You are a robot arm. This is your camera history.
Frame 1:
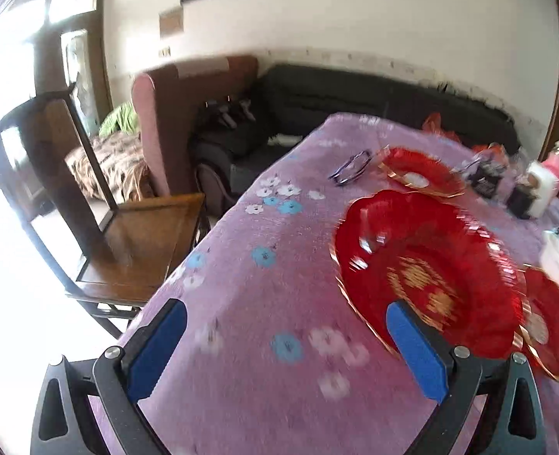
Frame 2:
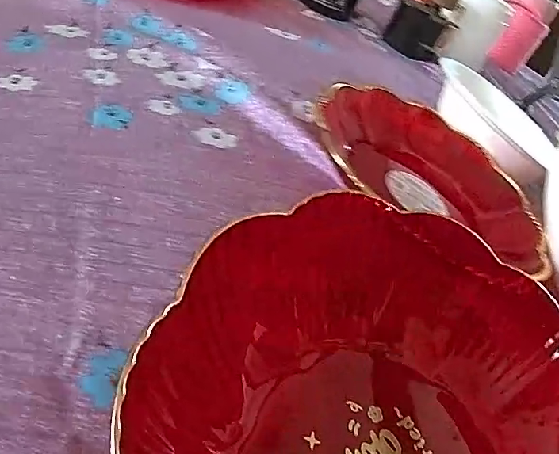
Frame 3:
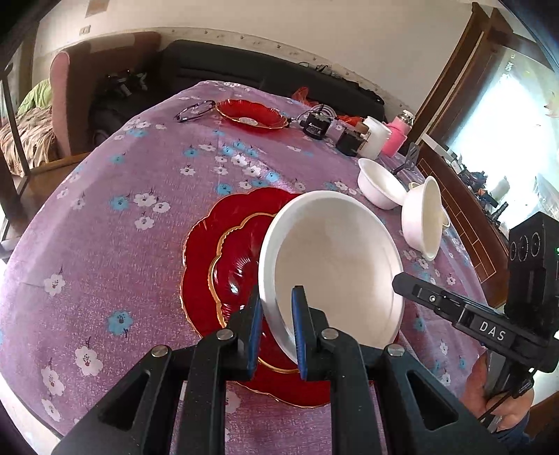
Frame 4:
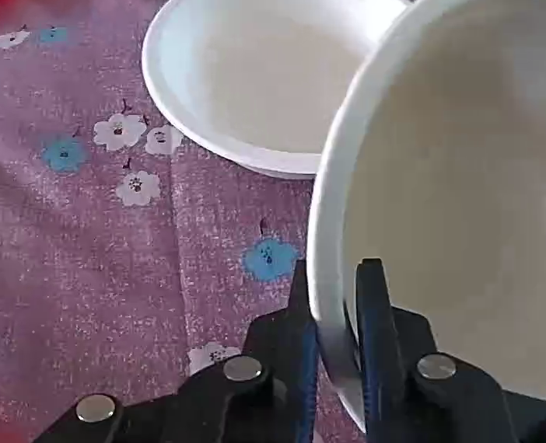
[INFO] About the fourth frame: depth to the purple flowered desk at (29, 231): 19.3 centimetres
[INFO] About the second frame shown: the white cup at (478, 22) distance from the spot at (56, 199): 50.6 centimetres
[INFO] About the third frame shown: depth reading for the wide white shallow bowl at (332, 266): 17.0 centimetres
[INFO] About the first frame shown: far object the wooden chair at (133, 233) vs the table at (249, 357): The wooden chair
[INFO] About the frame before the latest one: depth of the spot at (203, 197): 24.6 centimetres
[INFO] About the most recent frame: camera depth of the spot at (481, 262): 14.9 centimetres
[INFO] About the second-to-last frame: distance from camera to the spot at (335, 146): 51.4 centimetres
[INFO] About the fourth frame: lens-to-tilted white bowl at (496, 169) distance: 14.7 centimetres
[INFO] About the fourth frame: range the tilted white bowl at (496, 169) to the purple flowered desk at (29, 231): 19.0 centimetres
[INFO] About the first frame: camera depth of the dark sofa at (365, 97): 123.5 centimetres
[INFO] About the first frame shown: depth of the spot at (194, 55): 162.1 centimetres
